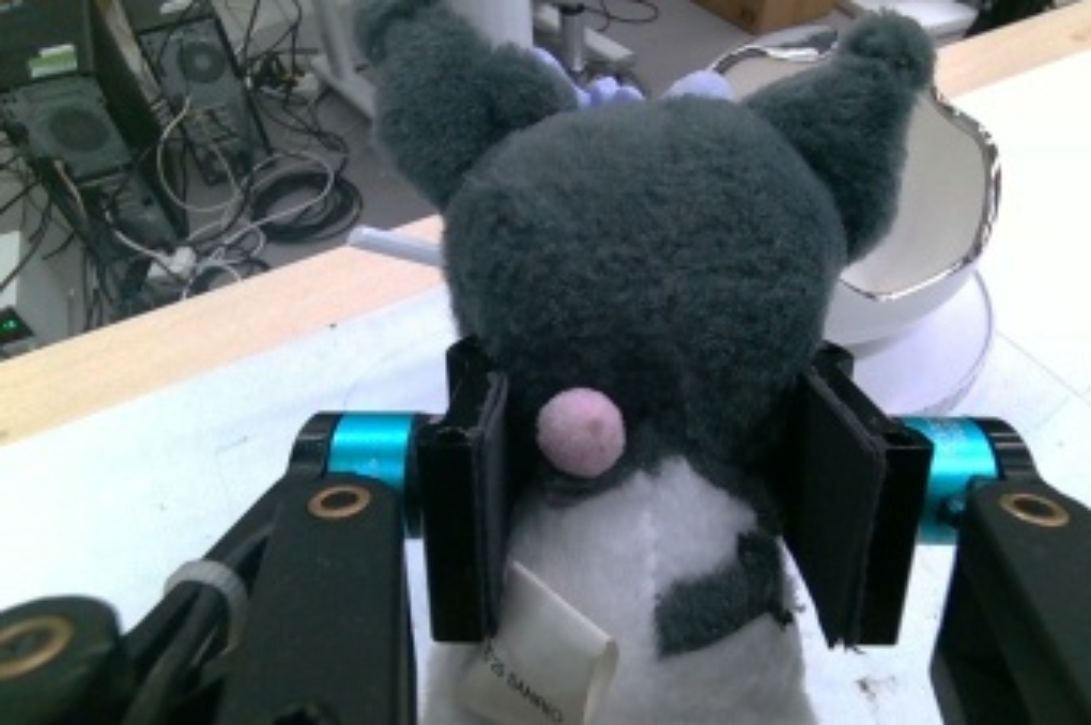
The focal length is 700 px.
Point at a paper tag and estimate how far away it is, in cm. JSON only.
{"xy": [537, 672], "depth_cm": 7.7}
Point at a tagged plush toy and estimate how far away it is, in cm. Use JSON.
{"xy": [662, 222], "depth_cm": 8.1}
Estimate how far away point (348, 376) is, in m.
0.31
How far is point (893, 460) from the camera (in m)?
0.07
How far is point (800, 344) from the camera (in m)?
0.09
